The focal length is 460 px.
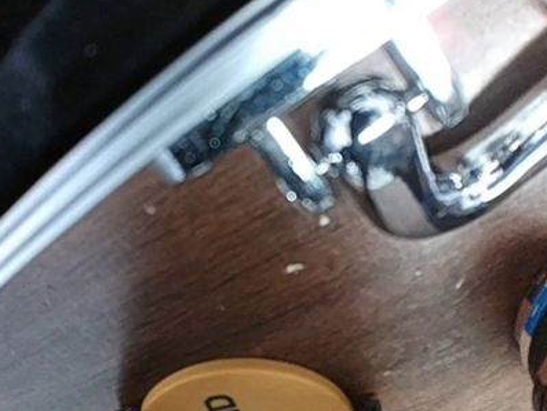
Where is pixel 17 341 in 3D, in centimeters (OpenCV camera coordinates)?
(-5.3, 2.9, 8.4)

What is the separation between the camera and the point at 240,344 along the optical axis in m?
0.084

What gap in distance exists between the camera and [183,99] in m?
0.032

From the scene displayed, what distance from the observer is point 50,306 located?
0.080 meters

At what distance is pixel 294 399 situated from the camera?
8.6cm

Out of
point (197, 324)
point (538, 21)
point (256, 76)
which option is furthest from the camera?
point (197, 324)

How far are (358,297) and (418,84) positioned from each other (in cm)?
5.0

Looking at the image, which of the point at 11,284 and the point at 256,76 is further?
the point at 11,284

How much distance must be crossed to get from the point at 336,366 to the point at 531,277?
0.139 ft

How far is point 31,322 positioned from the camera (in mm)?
81

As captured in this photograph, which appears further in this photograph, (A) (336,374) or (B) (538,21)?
(A) (336,374)

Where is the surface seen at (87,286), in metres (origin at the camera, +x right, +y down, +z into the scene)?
(-0.033, 0.015, 0.078)

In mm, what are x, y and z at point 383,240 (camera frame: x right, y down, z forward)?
(18, 6, 76)

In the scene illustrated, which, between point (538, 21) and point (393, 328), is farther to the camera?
point (393, 328)

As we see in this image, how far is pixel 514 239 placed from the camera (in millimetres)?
77

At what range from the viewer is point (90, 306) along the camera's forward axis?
0.080 metres

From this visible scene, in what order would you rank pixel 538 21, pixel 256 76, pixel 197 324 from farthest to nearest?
1. pixel 197 324
2. pixel 538 21
3. pixel 256 76

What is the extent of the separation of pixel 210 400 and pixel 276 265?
0.032 meters

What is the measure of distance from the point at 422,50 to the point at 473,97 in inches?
1.41

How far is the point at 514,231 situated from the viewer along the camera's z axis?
0.252ft

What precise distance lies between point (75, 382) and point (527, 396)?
0.106m

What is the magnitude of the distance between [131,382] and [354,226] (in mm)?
56

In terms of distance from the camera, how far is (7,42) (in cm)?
5.5
